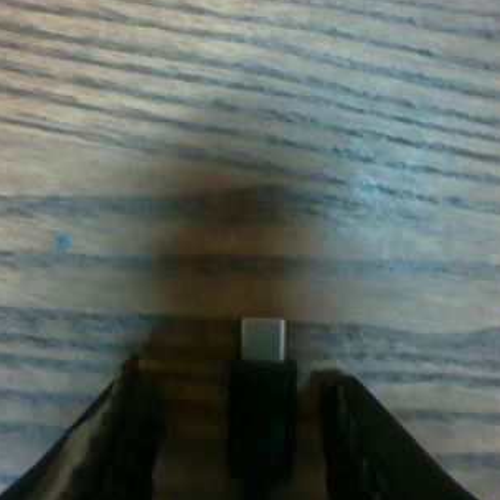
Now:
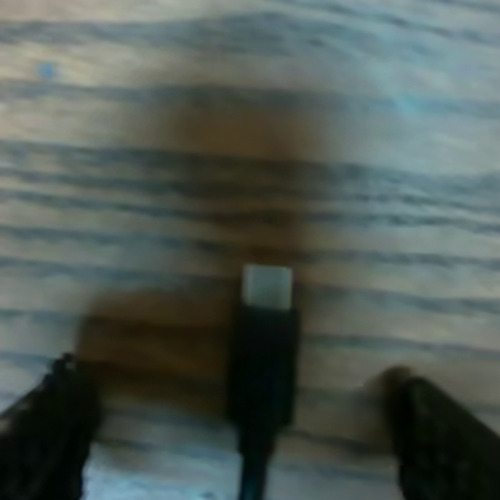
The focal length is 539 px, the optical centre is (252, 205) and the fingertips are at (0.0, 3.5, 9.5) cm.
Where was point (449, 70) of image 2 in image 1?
[436, 233]
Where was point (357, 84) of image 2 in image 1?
[351, 249]
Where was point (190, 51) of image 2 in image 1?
[194, 222]
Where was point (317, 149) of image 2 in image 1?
[317, 311]
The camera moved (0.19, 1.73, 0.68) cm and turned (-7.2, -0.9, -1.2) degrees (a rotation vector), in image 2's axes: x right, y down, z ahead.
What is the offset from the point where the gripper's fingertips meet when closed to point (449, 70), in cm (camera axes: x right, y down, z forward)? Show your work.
Same point in image 1: (436, 233)
Lens distortion: small
Corrected for the turn = (436, 233) rotated by (7.2, 0.9, 1.2) degrees = (446, 169)
Shift in y = 169 - 70 = 99 px
Pixels from centre = 169 - 205 = -36 px
Depth = (focal length * move down - pixels from centre * move ahead) / shift = (539 * 1.73 - (-36) * 0.68) / 99 = (932.47 - (-24.48)) / 99 = 956.95 / 99 = 9.7 cm
Right of the camera = (x - centre x) * depth / focal length = (449 - 252) * 9.7 / 539 = 3.5 cm
Down from the camera = (y - centre y) * depth / focal length = (70 - 205) * 9.7 / 539 = -2.4 cm
Offset = (right, down, depth) - fingertips = (3.5, -2.4, 9.7) - (0.0, 3.5, 9.5) = (3.5, -5.9, 0.2) cm
Would the fingertips close on that exact spot? no
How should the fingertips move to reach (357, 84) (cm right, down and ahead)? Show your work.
Same point in image 1: (351, 249)
Lens distortion: small
Corrected for the turn = (351, 249) rotated by (7.2, 0.9, 1.2) degrees = (359, 183)
Shift in y = 183 - 84 = 99 px
Pixels from centre = 183 - 205 = -22 px
Depth = (focal length * move down - pixels from centre * move ahead) / shift = (539 * 1.73 - (-22) * 0.68) / 99 = (932.47 - (-14.96)) / 99 = 947.43 / 99 = 9.6 cm
Right of the camera = (x - centre x) * depth / focal length = (357 - 252) * 9.6 / 539 = 1.9 cm
Down from the camera = (y - centre y) * depth / focal length = (84 - 205) * 9.6 / 539 = -2.2 cm
Offset = (right, down, depth) - fingertips = (1.9, -2.2, 9.6) - (0.0, 3.5, 9.5) = (1.9, -5.7, 0.1) cm
Would the fingertips close on that exact spot? no
